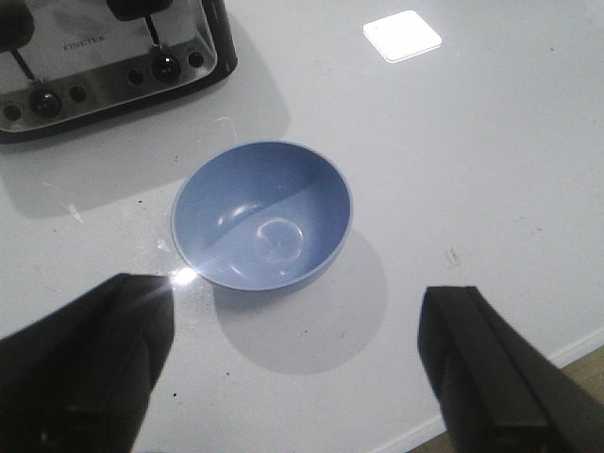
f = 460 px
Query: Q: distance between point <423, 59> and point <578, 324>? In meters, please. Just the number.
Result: 0.307
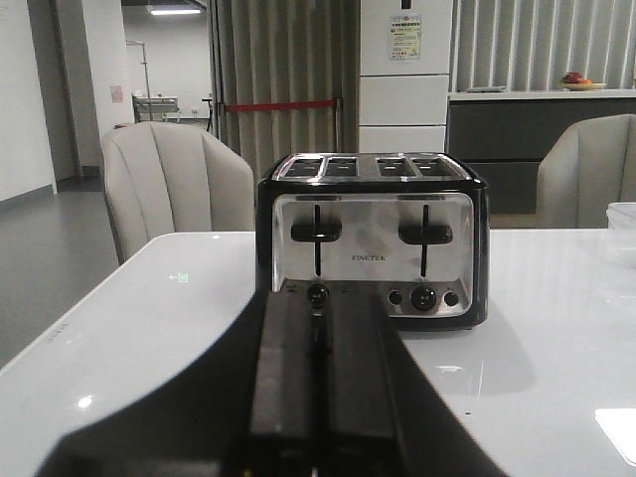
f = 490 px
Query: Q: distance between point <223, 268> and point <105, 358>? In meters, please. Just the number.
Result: 0.263
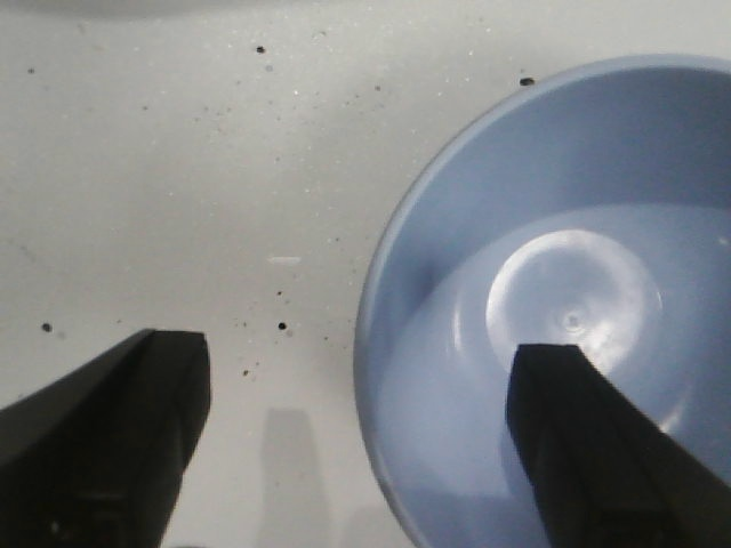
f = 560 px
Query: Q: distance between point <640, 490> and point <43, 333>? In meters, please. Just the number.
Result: 0.181
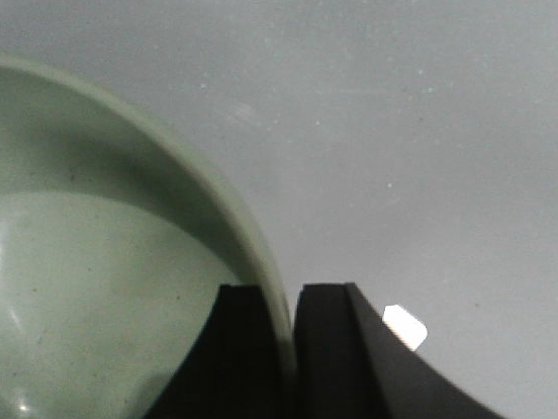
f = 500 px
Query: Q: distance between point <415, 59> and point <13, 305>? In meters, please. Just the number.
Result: 0.155
